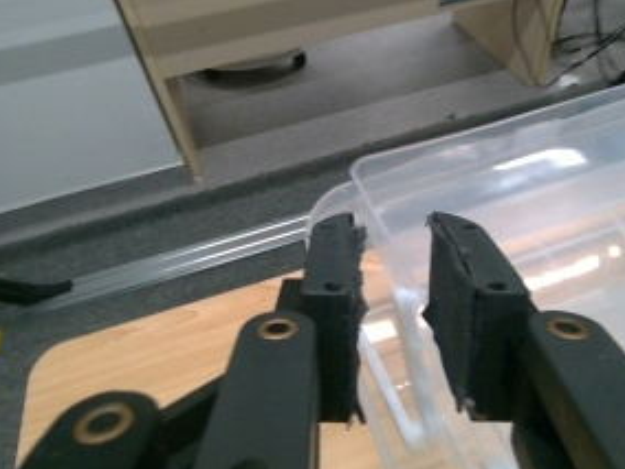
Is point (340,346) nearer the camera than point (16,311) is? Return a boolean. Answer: true
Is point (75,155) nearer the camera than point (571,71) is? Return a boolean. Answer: true
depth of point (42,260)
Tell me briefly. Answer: About 1.34 m.
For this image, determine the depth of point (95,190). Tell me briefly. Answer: 1.39 m from the camera.
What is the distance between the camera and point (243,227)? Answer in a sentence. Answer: The depth is 1.32 m.
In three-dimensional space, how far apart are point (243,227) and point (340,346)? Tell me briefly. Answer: About 1.26 m.
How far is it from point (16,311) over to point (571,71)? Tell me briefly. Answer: Straight line: 1.82 m.
